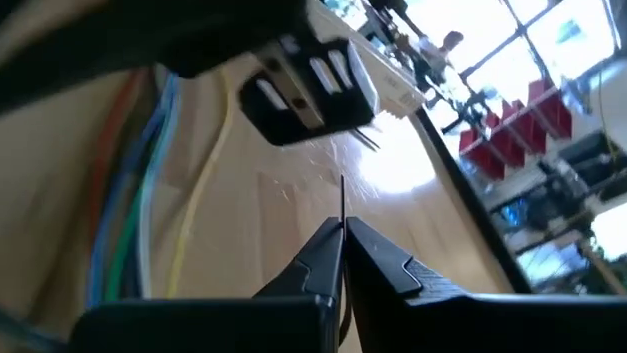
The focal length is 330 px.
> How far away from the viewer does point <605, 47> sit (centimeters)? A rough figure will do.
297 cm
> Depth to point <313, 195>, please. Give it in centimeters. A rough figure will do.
24 cm
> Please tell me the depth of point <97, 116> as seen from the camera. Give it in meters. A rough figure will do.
0.15 m
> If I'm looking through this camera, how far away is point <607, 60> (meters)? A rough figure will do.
2.98 m
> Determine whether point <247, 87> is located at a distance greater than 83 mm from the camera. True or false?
true
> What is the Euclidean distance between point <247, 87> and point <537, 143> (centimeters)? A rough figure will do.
368 cm
